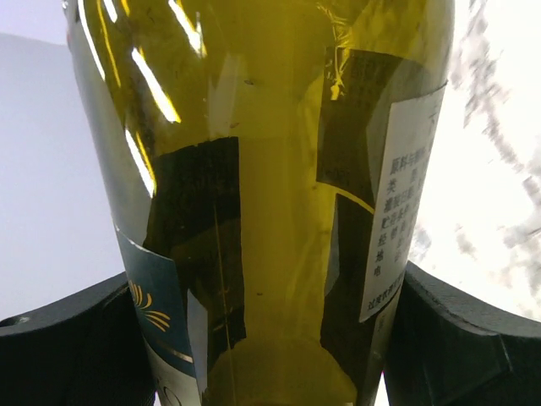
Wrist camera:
Is the surface at [507, 305] less than 24cm away from where the picture was taken? Yes or no? no
What's the depth to the surface at [68, 236]? Report lengths in centimeters. Number only. 59.3
Depth estimate for the surface at [266, 364], please. Report lengths in centimeters. Number only. 7.3
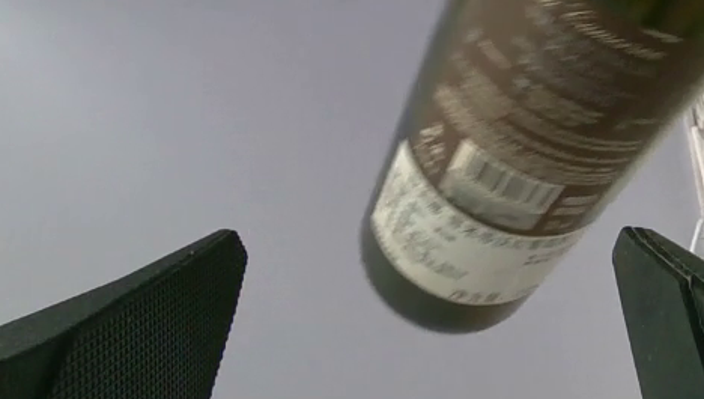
Is the surface at [233, 116] less than 60cm away from where the picture was taken? Yes or no? no
What's the depth to the surface at [446, 280]? Report lengths in centimeters. Number only. 21.0
Depth estimate for the surface at [116, 100], please. Report lengths in centimeters. Number only. 78.7
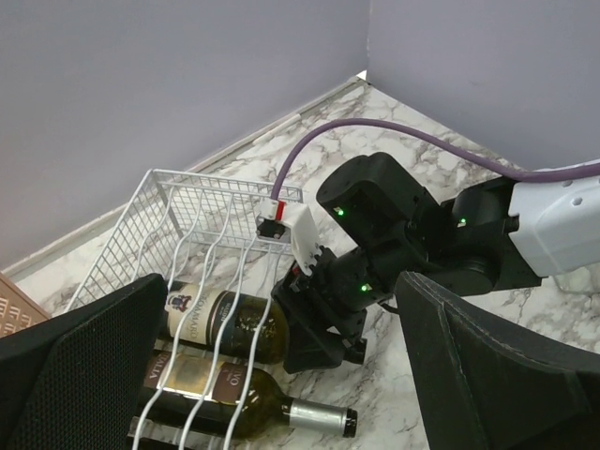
Is the surface at [156, 106] less than 39cm away from where the picture was taken? Yes or no? no
What's the depth to the surface at [316, 111]? Report lengths in centimeters. Number only. 83.1
Depth estimate for the surface at [355, 34], please. Report lengths in centimeters. Number only. 83.9
